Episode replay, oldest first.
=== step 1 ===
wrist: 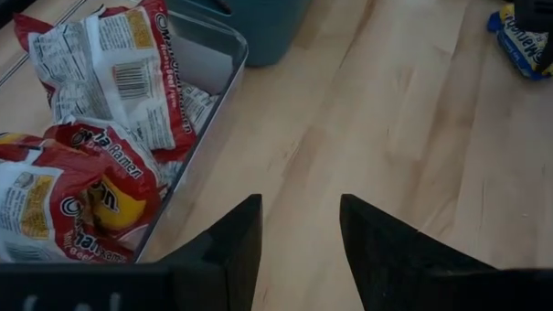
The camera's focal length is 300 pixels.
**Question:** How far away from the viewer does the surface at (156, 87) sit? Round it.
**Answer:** I'd estimate 24 cm.

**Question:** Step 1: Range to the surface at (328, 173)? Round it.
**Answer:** 31 cm.

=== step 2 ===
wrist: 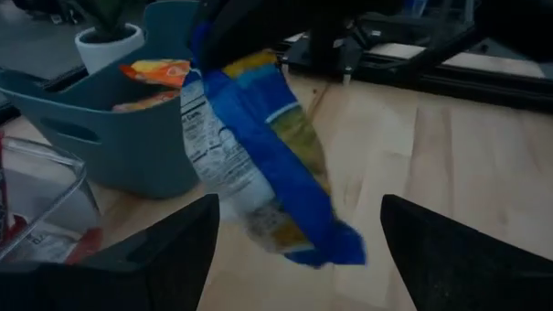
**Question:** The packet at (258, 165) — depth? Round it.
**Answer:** About 10 cm.

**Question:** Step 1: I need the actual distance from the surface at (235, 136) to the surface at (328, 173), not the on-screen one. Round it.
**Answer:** Looks like 11 cm.

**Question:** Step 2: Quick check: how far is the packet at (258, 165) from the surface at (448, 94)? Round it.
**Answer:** They're about 46 cm apart.

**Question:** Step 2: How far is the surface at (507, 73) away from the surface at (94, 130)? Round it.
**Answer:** Somewhere around 57 cm.

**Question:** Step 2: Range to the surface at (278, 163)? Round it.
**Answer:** 10 cm or so.

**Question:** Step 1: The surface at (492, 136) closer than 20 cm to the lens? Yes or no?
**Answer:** No.

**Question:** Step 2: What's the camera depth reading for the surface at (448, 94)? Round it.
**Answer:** The camera is 46 cm from the surface at (448, 94).

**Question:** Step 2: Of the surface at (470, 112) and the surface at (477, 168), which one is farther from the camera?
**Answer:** The surface at (470, 112) is deeper.

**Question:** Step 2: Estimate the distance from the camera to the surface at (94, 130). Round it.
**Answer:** 23 cm or so.

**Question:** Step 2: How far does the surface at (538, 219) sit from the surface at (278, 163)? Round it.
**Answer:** Straight line: 31 cm.

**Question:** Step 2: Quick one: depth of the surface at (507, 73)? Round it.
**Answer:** About 47 cm from the camera.

